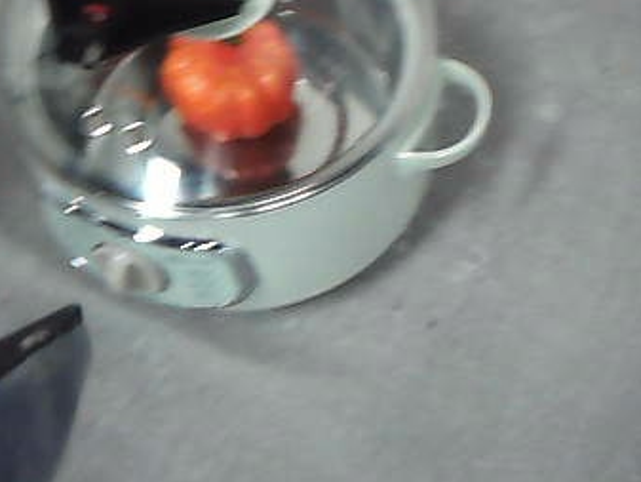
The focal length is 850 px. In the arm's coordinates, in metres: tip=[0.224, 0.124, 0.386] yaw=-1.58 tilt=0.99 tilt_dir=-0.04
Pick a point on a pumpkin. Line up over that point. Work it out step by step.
Pumpkin: at (229, 80)
Spot straight below the gripper: below the picture
Error right in the picture ≈ -0.079 m
Error up in the picture ≈ 0.268 m
Picture right, in the arm's axes = (cos(yaw), sin(yaw)) = (cos(-1.58), sin(-1.58)) = (-0.009, -1.000)
Picture up, in the arm's axes = (-sin(yaw), cos(yaw)) = (1.000, -0.009)
Move = error right * picture right + error up * picture up = -0.079 * (-0.009, -1.000) + 0.268 * (1.000, -0.009) = (0.269, 0.077) m
New position = tip + move = (0.224, 0.124) + (0.269, 0.077) = (0.493, 0.201) m
Distance to move = sqrt(0.269^2 + 0.077^2) = 0.280 m
Lined up to begin with (within 0.02 m)? 0.280 >= 0.02, so no
